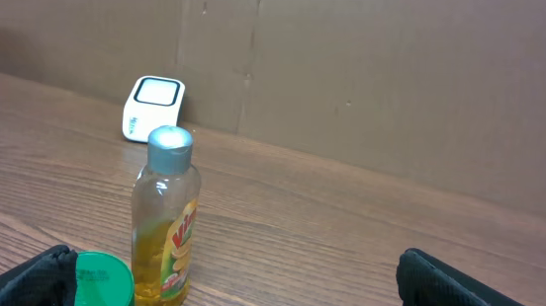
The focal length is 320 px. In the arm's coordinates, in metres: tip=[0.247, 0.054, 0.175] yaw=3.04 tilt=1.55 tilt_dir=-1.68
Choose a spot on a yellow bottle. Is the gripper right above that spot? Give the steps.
Yellow bottle: pixel (169, 181)
Spot straight below the gripper: below the picture
Offset right in the picture ≈ -0.043 m
Offset up in the picture ≈ 0.120 m
Picture right, in the arm's axes = (cos(yaw), sin(yaw)) = (cos(3.04), sin(3.04)) = (-0.995, 0.101)
Picture up, in the arm's axes = (-sin(yaw), cos(yaw)) = (-0.101, -0.995)
Move = offset right * picture right + offset up * picture up = -0.043 * (-0.995, 0.101) + 0.120 * (-0.101, -0.995) = (0.031, -0.124) m
Target = tip + move = (0.247, 0.054) + (0.031, -0.124) = (0.278, -0.070) m
Length of the move = sqrt(0.031^2 + (-0.124)^2) = 0.128 m
Lined up (within 0.02 m)? 0.128 >= 0.02, so no
